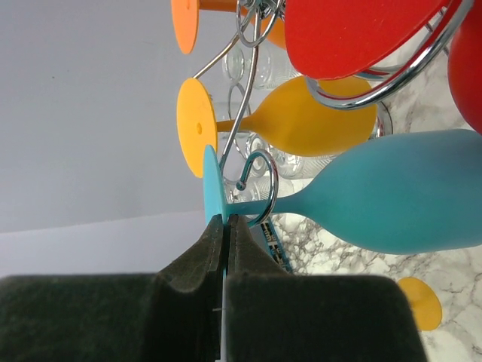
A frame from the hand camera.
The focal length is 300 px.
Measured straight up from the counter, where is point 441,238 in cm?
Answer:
23.5
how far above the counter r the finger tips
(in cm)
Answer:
34.6
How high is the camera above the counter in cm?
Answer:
40.0
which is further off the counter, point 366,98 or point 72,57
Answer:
point 72,57
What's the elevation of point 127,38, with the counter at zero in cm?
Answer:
36.1
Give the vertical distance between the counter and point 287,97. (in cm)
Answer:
25.7
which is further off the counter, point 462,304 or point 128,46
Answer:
point 128,46
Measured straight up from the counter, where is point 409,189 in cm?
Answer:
25.9
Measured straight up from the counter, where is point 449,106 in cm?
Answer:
0.0
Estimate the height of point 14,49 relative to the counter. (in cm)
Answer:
54.0
